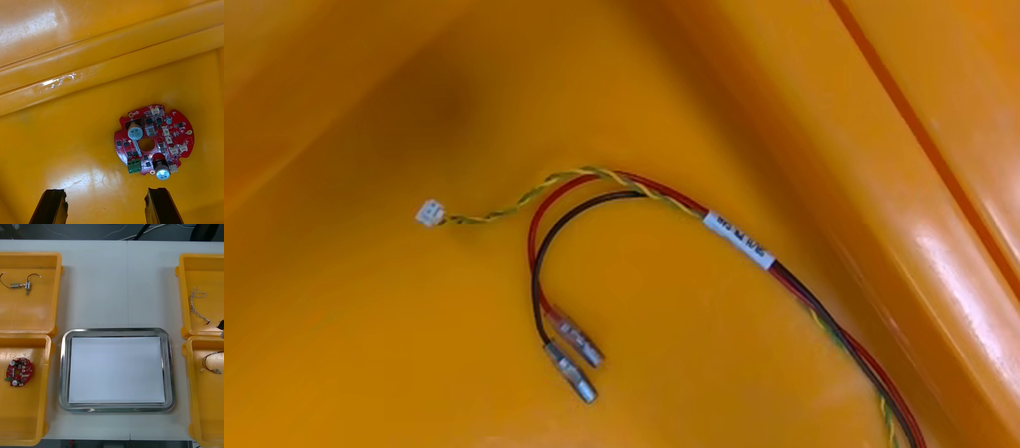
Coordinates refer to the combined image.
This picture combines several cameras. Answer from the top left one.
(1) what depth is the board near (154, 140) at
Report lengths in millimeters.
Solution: Somewhere near 215mm.
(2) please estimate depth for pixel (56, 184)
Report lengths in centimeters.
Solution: It's about 23.6cm away.
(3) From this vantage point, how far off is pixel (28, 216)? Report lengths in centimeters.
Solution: Maybe 25.2cm.
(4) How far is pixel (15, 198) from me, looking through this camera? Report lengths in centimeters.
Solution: The depth is 23.9cm.
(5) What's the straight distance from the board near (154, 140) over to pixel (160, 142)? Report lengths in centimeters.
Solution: That's roughly 0.8cm.
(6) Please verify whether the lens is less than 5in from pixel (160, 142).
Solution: no
